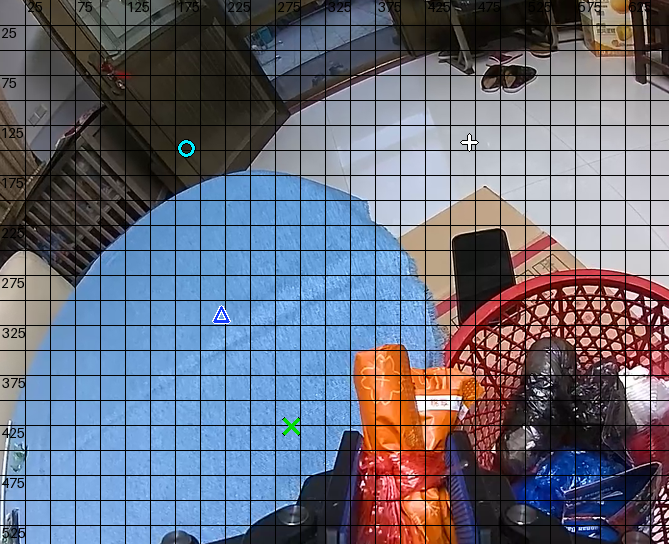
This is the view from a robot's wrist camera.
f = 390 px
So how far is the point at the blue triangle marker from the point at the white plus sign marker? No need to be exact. 136 cm.
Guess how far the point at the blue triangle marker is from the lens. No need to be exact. 37 cm.
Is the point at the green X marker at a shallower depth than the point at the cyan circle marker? Yes.
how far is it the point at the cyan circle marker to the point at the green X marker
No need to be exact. 189 cm.
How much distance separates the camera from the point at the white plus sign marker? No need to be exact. 143 cm.
